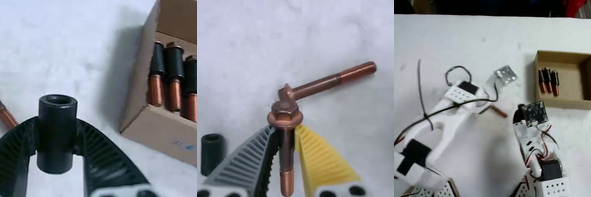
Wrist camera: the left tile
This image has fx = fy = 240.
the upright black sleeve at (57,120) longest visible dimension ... 4.2 centimetres
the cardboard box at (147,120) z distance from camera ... 17.0 centimetres
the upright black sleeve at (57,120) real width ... 2.4 centimetres
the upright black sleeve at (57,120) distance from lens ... 11.7 centimetres
